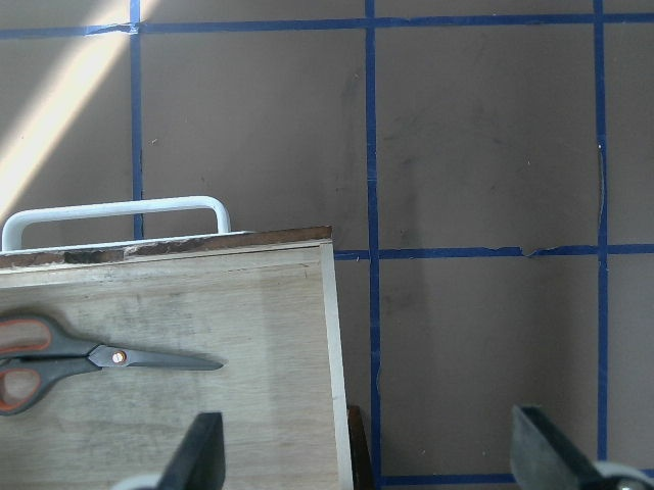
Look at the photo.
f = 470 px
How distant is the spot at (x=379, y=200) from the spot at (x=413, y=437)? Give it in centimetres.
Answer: About 24.7 centimetres apart.
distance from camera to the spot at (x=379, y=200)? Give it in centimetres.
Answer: 48.3 centimetres or so.
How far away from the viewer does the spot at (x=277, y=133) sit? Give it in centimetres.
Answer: I'd estimate 48.2 centimetres.
